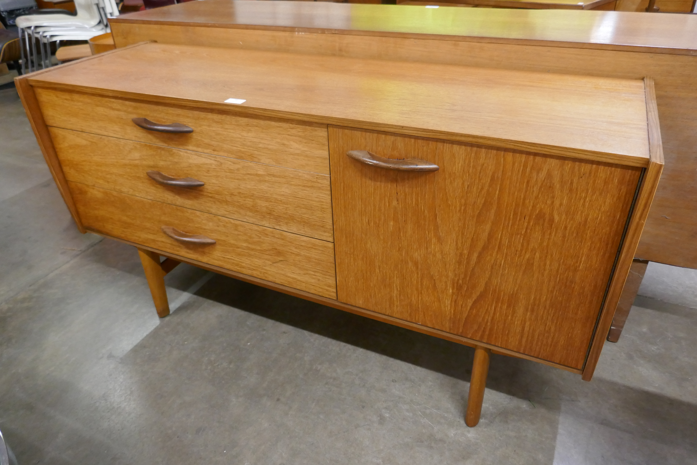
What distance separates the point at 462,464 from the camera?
1.05m

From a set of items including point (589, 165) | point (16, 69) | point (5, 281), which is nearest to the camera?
point (589, 165)

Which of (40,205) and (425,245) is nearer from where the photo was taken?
(425,245)

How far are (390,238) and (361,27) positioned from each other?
0.58 m

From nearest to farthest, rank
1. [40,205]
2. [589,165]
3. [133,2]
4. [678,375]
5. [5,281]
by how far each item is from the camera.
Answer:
[589,165] < [678,375] < [5,281] < [40,205] < [133,2]

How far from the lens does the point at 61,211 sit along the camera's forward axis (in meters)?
2.05

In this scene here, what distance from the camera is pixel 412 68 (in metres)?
1.07

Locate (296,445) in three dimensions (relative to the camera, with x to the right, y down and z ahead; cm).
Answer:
(-12, 49, 110)

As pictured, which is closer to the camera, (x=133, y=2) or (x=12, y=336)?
(x=12, y=336)

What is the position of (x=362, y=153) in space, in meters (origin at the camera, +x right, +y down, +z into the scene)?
(0.02, -0.14, 0.82)

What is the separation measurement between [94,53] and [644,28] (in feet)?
6.09

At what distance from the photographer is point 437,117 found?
0.80 m

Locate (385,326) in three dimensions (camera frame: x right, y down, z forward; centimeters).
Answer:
(11, 28, 143)

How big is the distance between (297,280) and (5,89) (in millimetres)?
3629

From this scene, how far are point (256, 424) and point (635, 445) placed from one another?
2.86 feet

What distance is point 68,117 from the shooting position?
113 centimetres

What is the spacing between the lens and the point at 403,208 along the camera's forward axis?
2.83 ft

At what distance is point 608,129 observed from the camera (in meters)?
0.74

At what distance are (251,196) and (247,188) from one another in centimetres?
2

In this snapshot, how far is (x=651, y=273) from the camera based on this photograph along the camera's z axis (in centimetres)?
159

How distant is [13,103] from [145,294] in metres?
2.53

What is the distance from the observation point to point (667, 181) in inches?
39.8

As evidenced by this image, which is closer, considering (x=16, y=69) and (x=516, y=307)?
(x=516, y=307)
